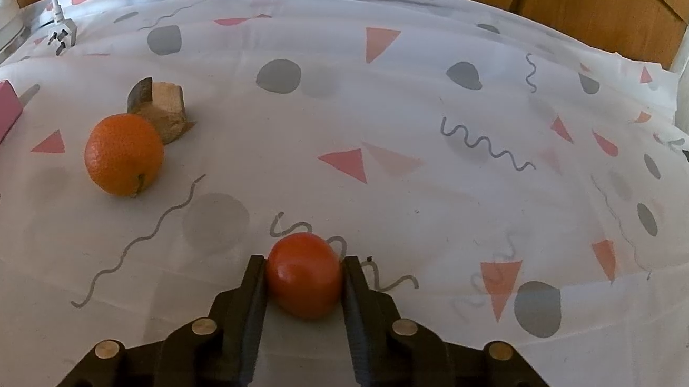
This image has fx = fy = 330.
**Which half of the picture would contain the brown block at pixel <163, 111>, left or right, after a flip that keeps the top and bottom edges where they are?**
right

**If only the left half of the picture were kept, would the brown block at pixel <163, 111> be cropped out?**
no

**Sorting items by how far they are from the camera, farthest first, does the brown block at pixel <163, 111> come after the red tomato at pixel <304, 275>?**
no

